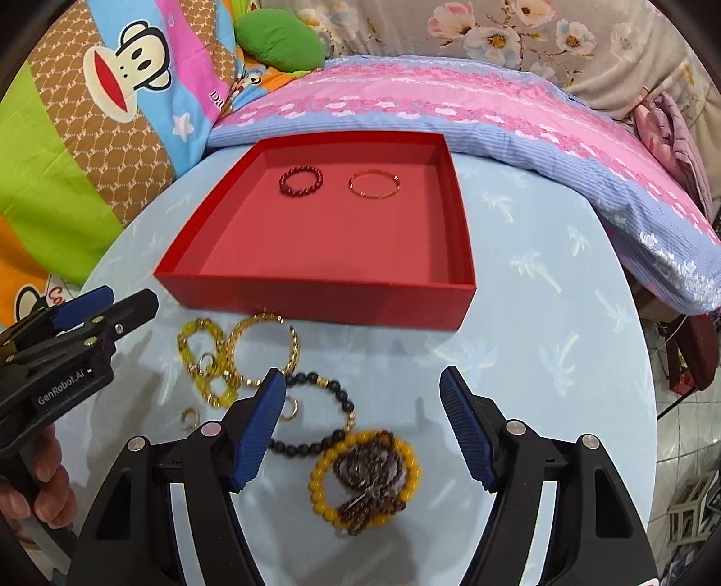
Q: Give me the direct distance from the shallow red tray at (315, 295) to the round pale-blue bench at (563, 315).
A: About 19.4 centimeters.
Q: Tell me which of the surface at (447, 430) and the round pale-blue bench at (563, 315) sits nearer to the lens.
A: The surface at (447, 430).
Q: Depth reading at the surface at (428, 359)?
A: About 17.9 centimeters.
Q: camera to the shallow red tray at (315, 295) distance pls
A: About 17.1 centimeters.
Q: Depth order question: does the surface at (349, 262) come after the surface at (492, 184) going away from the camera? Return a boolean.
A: False
